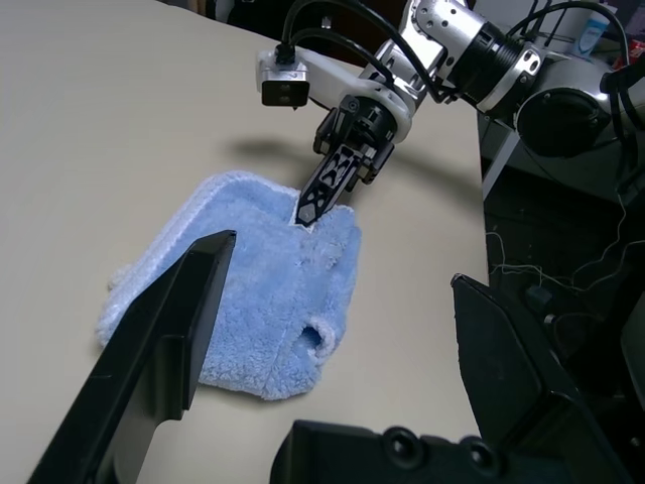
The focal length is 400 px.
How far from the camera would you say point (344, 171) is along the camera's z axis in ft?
1.012

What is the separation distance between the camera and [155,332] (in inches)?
2.88

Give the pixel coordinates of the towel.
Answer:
(243,292)

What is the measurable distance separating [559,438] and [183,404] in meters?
0.076

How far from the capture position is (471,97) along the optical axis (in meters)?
0.353

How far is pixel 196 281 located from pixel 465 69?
328 millimetres

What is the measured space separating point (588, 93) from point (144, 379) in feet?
1.159

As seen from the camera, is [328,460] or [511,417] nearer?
[328,460]

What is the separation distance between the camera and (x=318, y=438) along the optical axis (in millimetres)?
58

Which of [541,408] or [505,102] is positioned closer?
[541,408]

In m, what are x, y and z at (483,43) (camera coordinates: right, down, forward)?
(0.131, -0.164, 0.323)

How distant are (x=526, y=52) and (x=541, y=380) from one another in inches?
12.90

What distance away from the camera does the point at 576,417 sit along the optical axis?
0.246 feet

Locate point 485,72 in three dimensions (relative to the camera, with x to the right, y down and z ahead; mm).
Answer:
(136, -145, 332)

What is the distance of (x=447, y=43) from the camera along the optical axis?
0.327 m

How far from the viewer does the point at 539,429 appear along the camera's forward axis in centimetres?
8.1

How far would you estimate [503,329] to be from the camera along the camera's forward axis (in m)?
0.095

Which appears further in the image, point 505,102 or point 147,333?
point 505,102
